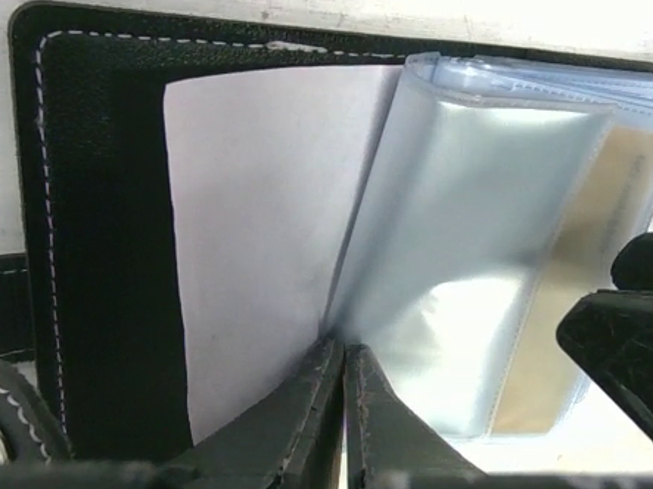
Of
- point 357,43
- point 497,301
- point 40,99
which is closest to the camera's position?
point 40,99

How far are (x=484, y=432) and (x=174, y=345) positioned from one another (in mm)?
91

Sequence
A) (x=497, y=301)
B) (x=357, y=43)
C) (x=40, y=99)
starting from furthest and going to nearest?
(x=497, y=301), (x=357, y=43), (x=40, y=99)

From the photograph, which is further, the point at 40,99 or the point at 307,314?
the point at 307,314

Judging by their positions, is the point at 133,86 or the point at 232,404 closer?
the point at 133,86

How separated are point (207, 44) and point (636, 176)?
0.099m

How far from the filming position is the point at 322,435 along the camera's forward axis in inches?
3.99

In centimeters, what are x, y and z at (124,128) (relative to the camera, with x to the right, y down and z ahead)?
(-3.3, -1.9, 10.9)

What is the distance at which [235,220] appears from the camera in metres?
0.123

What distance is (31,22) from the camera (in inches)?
3.90

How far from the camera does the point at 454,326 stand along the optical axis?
0.501ft

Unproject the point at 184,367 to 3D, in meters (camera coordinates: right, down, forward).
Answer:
(-0.029, 0.025, 0.130)

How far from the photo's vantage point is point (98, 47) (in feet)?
0.340

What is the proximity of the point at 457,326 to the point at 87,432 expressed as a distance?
8.5cm

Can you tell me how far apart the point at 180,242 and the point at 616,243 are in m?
0.102

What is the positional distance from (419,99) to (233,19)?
38mm

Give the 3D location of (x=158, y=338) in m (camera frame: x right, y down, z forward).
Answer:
(-0.033, 0.018, 0.126)

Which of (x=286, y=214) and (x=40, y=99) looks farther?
(x=286, y=214)

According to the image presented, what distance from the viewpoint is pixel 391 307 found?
0.145m

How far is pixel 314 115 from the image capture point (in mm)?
123

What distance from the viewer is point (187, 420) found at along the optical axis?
136mm

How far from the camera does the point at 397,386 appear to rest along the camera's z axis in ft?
0.515

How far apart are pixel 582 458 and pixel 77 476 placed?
239 millimetres
